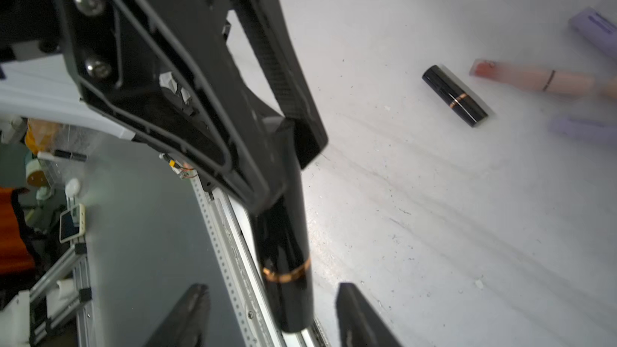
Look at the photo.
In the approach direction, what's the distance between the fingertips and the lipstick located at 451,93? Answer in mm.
Approximately 219 millimeters
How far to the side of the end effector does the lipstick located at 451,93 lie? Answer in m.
0.199 meters to the right
